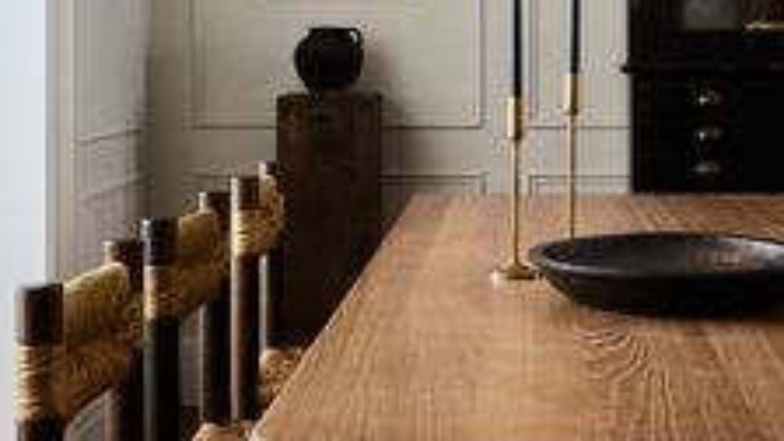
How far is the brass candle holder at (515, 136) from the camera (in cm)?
298.6
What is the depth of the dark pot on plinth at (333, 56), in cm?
570.7
